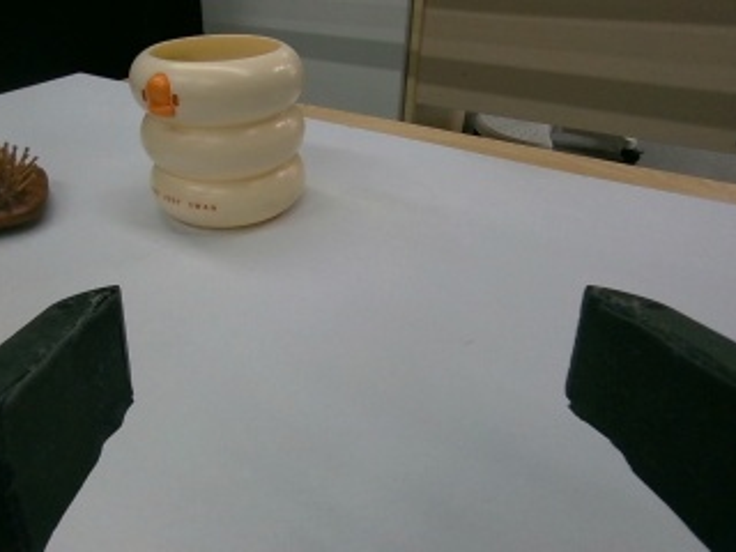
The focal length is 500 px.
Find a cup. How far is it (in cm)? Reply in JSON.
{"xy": [217, 83], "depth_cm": 25.9}
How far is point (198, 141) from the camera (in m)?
0.278
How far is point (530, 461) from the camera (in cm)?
17.7
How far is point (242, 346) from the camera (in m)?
0.229
